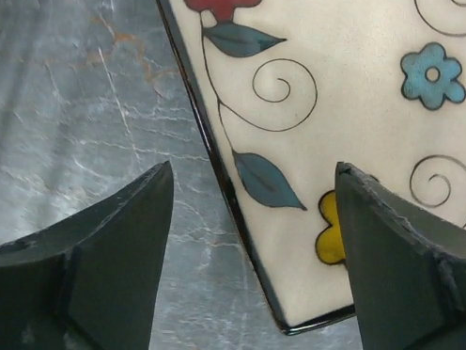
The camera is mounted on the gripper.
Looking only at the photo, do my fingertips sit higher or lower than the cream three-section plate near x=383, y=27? Lower.
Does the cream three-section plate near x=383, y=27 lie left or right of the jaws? Right.
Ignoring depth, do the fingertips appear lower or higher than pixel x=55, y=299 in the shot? Higher.
